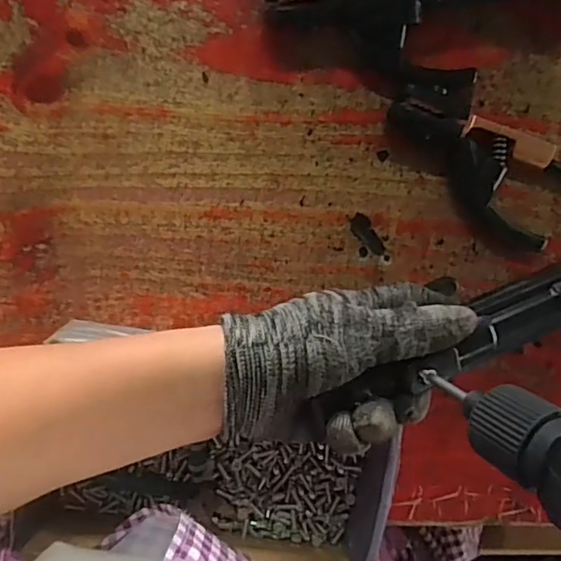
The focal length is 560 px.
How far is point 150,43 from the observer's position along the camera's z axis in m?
0.33

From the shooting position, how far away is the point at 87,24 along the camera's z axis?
32.7 cm

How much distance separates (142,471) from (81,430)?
0.11m

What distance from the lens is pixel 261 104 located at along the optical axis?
1.117ft

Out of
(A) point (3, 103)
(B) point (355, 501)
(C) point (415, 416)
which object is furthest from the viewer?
(B) point (355, 501)

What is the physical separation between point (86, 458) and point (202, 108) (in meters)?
0.21

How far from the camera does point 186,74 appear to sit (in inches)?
13.17

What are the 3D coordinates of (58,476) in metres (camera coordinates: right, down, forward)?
(-0.100, 0.088, 0.251)

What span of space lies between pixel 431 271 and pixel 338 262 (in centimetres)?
6.1

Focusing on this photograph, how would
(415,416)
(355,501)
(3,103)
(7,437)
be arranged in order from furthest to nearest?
1. (355,501)
2. (3,103)
3. (415,416)
4. (7,437)

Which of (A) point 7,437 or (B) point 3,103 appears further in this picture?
(B) point 3,103

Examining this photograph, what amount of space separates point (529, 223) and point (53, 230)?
0.987 ft

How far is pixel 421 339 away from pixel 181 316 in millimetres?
157

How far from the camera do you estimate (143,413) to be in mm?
251

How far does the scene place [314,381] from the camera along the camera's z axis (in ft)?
0.80

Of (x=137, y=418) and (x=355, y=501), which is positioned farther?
(x=355, y=501)

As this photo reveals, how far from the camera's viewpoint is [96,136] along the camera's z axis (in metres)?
0.33

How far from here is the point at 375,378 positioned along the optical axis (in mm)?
262

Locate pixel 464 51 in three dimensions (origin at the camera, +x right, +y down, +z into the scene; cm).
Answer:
(11.5, -14.3, 34.9)

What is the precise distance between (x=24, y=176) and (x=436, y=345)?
25.3 cm

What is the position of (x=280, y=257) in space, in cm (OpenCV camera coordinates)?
(0.0, -1.4, 35.0)

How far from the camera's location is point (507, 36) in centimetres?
34.9
